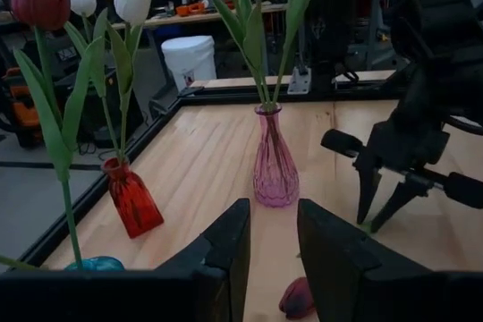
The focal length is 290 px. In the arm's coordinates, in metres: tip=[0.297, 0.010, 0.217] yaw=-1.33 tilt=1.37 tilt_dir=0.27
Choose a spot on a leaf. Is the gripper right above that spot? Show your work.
Leaf: pixel (59, 153)
Going straight down, the gripper lands: below the image
Error right in the image: about -0.164 m
Error up in the image: about 0.111 m
Image right, in the arm's axes = (cos(yaw), sin(yaw)) = (cos(-1.33), sin(-1.33)) = (0.238, -0.971)
Image up, in the arm's axes = (-sin(yaw), cos(yaw)) = (0.971, 0.238)
Move = error right * image right + error up * image up = -0.164 * (0.238, -0.971) + 0.111 * (0.971, 0.238) = (0.069, 0.186) m
Goal = tip + move = (0.297, 0.010) + (0.069, 0.186) = (0.366, 0.196) m
Length of the move = sqrt(0.069^2 + 0.186^2) = 0.198 m
Lined up (within 0.02 m)? 0.198 >= 0.02, so no
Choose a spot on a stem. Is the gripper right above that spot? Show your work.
Stem: pixel (72, 224)
Going straight down, the gripper lands: below the image
Error right in the image: about -0.172 m
Error up in the image: about 0.096 m
Image right, in the arm's axes = (cos(yaw), sin(yaw)) = (cos(-1.33), sin(-1.33)) = (0.238, -0.971)
Image up, in the arm's axes = (-sin(yaw), cos(yaw)) = (0.971, 0.238)
Move = error right * image right + error up * image up = -0.172 * (0.238, -0.971) + 0.096 * (0.971, 0.238) = (0.052, 0.190) m
Goal = tip + move = (0.297, 0.010) + (0.052, 0.190) = (0.349, 0.200) m
Length of the move = sqrt(0.052^2 + 0.190^2) = 0.197 m
Lined up (within 0.02 m)? 0.197 >= 0.02, so no
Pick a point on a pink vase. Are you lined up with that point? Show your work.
Pink vase: pixel (276, 177)
Going straight down, the gripper lands: below the image
Error right in the image: about 0.007 m
Error up in the image: about 0.250 m
Image right, in the arm's axes = (cos(yaw), sin(yaw)) = (cos(-1.33), sin(-1.33)) = (0.238, -0.971)
Image up, in the arm's axes = (-sin(yaw), cos(yaw)) = (0.971, 0.238)
Move = error right * image right + error up * image up = 0.007 * (0.238, -0.971) + 0.250 * (0.971, 0.238) = (0.244, 0.053) m
Goal = tip + move = (0.297, 0.010) + (0.244, 0.053) = (0.541, 0.063) m
Length of the move = sqrt(0.244^2 + 0.053^2) = 0.250 m
Lined up (within 0.02 m)? 0.250 >= 0.02, so no
